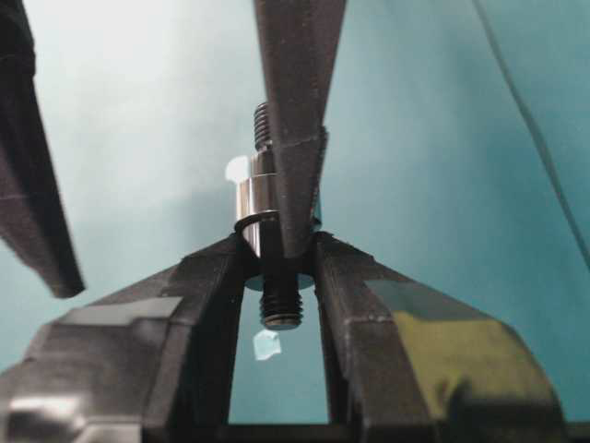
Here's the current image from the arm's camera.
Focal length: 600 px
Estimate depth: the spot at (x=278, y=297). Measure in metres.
0.153 meters
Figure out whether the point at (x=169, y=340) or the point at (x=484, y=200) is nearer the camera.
the point at (x=169, y=340)
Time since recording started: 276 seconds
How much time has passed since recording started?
276 seconds
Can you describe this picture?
Dark gripper fingers surround a shiny metal cylindrical part with threaded ends, seen against a pale blue-green surface.
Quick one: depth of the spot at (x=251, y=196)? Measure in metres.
0.157 meters
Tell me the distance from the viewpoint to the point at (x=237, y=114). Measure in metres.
0.347 meters
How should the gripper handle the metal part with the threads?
Grip it firmly around its smooth middle and avoid scraping the threads.
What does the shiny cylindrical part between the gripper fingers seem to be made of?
It seems to be made of polished metal.
